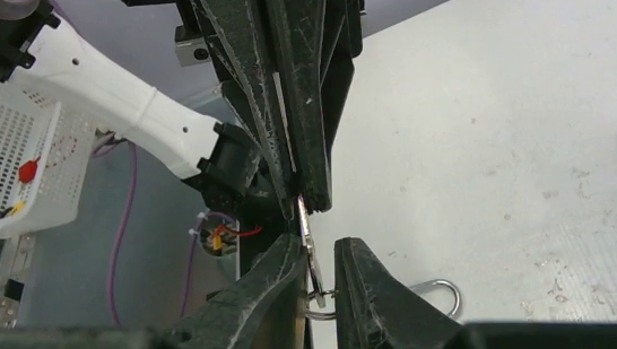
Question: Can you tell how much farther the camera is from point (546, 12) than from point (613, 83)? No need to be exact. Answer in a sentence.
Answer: In this image, point (546, 12) is behind point (613, 83) by roughly 0.09 metres.

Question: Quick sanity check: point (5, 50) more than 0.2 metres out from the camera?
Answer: yes

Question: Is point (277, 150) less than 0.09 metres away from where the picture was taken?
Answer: no

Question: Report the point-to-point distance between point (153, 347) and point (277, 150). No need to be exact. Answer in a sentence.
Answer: Measured point to point, point (153, 347) and point (277, 150) are 0.11 metres apart.

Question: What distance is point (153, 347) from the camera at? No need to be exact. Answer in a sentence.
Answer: In this image, the depth of point (153, 347) is roughly 0.04 metres.

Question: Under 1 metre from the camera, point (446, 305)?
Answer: yes

